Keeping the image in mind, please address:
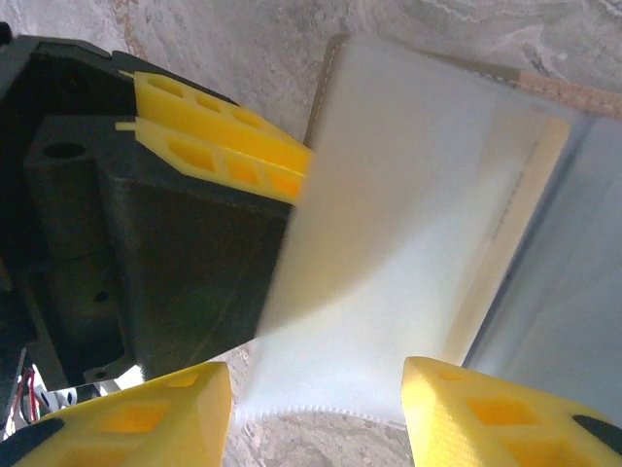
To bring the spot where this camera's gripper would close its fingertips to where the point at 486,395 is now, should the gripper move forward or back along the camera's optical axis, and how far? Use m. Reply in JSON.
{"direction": "back", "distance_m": 0.022}

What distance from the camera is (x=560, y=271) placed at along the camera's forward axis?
0.313 ft

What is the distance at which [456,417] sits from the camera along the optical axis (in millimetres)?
63

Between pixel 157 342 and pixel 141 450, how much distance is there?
0.103 feet

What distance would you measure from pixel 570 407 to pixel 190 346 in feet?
0.26

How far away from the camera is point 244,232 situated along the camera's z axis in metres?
0.08

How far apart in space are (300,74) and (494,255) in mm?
87

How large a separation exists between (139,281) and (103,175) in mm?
22

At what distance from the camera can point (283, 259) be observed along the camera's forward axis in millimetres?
87

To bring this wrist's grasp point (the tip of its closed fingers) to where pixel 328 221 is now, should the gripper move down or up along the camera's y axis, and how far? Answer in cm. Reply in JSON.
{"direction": "up", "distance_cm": 3.9}

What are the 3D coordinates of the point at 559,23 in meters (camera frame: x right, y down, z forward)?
(0.059, -0.050, 0.089)

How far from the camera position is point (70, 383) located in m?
0.09

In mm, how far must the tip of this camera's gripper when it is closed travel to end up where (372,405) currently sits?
48

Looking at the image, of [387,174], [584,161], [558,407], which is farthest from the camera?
[387,174]

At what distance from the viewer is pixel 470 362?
0.11 m

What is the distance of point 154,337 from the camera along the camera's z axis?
8.4cm

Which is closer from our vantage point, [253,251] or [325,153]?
[253,251]

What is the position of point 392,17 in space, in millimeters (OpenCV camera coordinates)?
(24, -64, 112)

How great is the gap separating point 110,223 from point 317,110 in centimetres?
8.3

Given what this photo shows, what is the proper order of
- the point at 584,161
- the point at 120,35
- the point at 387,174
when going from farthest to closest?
the point at 120,35 → the point at 387,174 → the point at 584,161

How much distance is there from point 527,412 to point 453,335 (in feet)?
0.15

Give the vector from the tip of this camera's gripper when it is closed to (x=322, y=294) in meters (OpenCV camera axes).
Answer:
(0.002, -0.018, 0.014)

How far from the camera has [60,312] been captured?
0.08 m

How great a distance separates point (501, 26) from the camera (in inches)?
3.78

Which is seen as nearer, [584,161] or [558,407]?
[558,407]

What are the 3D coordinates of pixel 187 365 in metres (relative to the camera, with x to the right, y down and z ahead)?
(-0.031, 0.033, 0.094)
